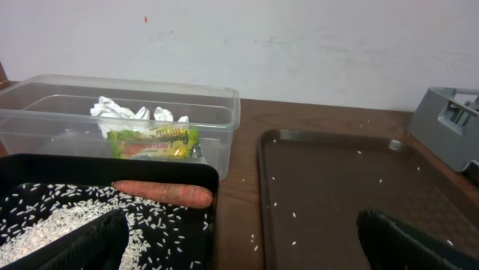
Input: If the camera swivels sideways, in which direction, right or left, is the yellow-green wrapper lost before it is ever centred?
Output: right
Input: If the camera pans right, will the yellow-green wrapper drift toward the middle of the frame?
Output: no
